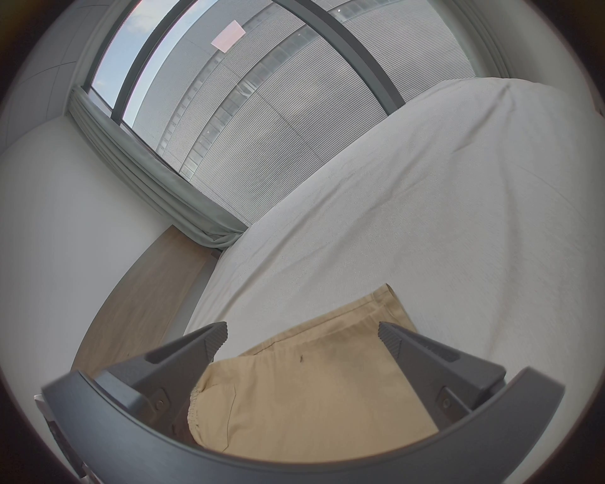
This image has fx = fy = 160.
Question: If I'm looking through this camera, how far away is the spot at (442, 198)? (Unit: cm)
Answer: The spot at (442, 198) sits about 20 cm away.

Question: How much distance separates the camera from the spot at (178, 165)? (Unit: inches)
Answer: The spot at (178, 165) sits about 39 in away.

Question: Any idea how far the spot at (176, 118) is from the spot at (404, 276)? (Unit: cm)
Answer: Roughly 147 cm.

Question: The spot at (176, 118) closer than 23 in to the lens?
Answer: No.

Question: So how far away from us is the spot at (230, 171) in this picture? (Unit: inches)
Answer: 40 in from the camera.

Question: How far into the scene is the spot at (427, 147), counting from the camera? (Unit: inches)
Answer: Approximately 11 in.

